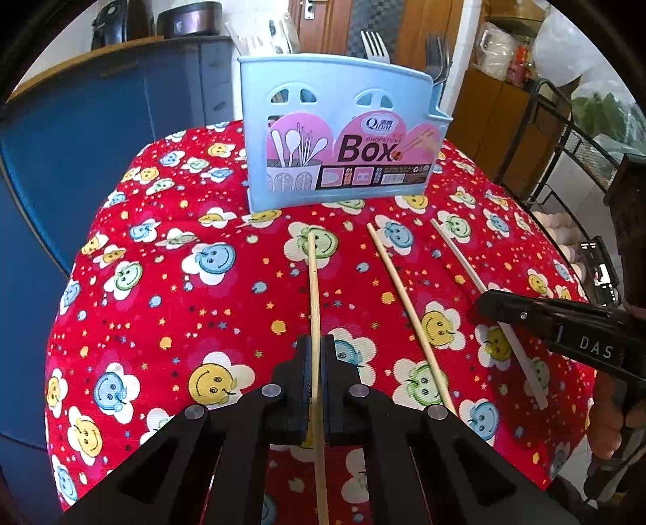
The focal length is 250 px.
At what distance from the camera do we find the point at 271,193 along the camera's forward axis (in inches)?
7.83

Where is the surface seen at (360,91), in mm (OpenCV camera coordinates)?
(30, -131, 140)

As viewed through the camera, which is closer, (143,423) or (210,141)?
(143,423)

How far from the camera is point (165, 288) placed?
0.149 meters

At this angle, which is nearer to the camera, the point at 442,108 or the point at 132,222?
the point at 132,222

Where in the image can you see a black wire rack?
(565,133)

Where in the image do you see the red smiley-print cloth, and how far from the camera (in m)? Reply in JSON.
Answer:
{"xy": [202, 291], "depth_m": 0.153}

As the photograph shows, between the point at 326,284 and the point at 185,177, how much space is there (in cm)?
22.4

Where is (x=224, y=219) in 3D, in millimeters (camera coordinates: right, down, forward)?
(-87, -54, 216)

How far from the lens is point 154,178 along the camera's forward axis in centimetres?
25.5

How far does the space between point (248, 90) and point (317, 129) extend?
0.058 meters

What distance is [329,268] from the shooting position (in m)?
0.176

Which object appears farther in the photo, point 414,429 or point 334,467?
point 334,467

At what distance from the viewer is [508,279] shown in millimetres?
185

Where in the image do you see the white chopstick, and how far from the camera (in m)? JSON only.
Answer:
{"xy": [456, 250], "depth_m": 0.198}

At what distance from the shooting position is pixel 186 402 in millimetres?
112

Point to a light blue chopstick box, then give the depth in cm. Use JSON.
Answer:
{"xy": [339, 137], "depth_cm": 16.7}

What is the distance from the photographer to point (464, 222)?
0.220 m

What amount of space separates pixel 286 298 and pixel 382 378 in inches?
3.10

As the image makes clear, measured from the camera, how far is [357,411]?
72mm

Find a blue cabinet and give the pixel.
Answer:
[101, 121]

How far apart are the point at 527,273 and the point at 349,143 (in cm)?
21.7
